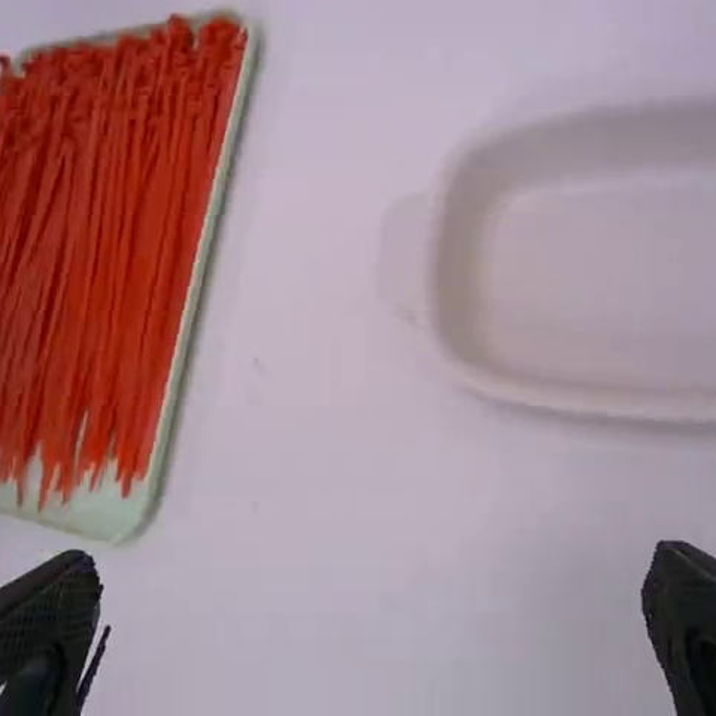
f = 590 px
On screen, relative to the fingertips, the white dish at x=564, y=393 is higher.
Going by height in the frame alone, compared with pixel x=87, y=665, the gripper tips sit higher.
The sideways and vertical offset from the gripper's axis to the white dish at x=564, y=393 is 80 mm to the right and 45 mm down.
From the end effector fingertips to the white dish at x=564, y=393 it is 171 mm.
